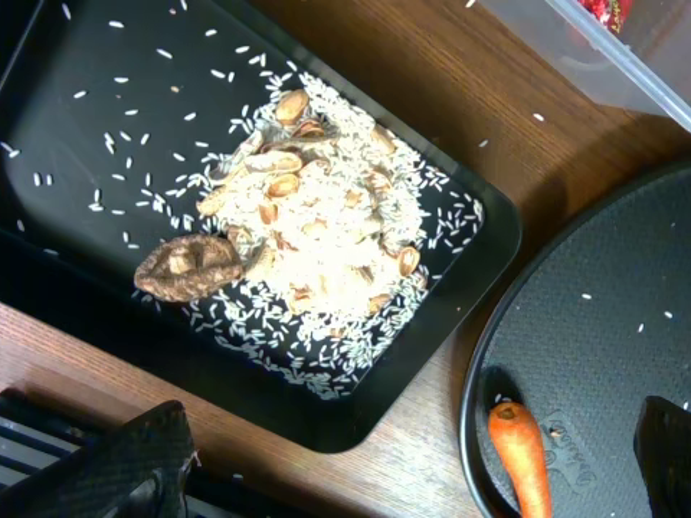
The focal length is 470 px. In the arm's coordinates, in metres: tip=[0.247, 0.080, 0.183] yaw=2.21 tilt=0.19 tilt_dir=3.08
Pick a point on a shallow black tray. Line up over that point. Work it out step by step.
Shallow black tray: pixel (72, 288)
Going straight down, the gripper lands at: (376, 224)
Offset right in the picture ≈ -0.168 m
Offset up in the picture ≈ -0.033 m
Picture right, in the arm's axes = (cos(yaw), sin(yaw)) = (cos(2.21), sin(2.21)) = (-0.597, 0.803)
Picture up, in the arm's axes = (-sin(yaw), cos(yaw)) = (-0.803, -0.597)
Move = offset right × picture right + offset up × picture up = -0.168 × (-0.597, 0.803) + (-0.033) × (-0.803, -0.597) = (0.127, -0.115) m
Goal = tip + move = (0.247, 0.080) + (0.127, -0.115) = (0.374, -0.035) m
Length of the move = √(0.127² + (-0.115)²) = 0.171 m
Already lined up (within 0.02 m)? 0.171 ≥ 0.02, so no
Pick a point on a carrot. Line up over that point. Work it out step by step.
Carrot: pixel (513, 425)
Going straight down, the gripper lands at: (376, 224)
Offset right in the picture ≈ 0.090 m
Offset up in the picture ≈ -0.142 m
Picture right, in the arm's axes = (cos(yaw), sin(yaw)) = (cos(2.21), sin(2.21)) = (-0.597, 0.803)
Picture up, in the arm's axes = (-sin(yaw), cos(yaw)) = (-0.803, -0.597)
Move = offset right × picture right + offset up × picture up = 0.090 × (-0.597, 0.803) + (-0.142) × (-0.803, -0.597) = (0.060, 0.157) m
Goal = tip + move = (0.247, 0.080) + (0.060, 0.157) = (0.307, 0.237) m
Length of the move = √(0.060² + 0.157²) = 0.168 m
Already lined up (within 0.02 m)? 0.168 ≥ 0.02, so no
